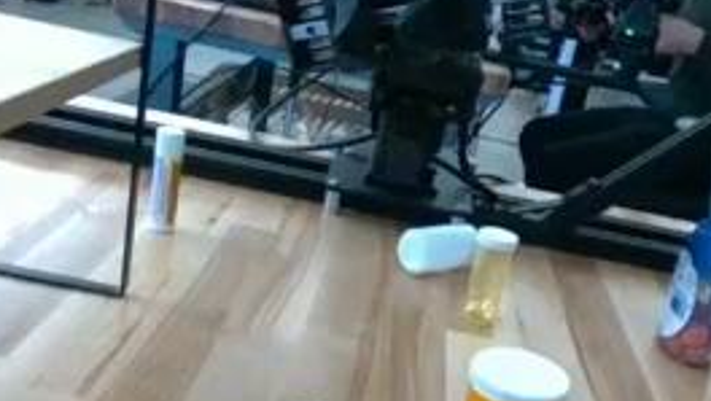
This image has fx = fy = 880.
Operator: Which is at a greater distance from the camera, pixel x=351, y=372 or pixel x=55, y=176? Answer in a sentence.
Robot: My answer is pixel x=55, y=176.
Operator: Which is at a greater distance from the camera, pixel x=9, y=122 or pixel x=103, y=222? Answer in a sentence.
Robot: My answer is pixel x=103, y=222.
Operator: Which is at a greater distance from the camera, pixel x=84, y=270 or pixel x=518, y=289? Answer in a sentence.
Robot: My answer is pixel x=518, y=289.
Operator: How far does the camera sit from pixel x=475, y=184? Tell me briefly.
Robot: Maybe 772 millimeters.
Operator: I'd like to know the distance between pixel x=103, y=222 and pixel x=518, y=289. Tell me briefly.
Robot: approx 304 millimeters
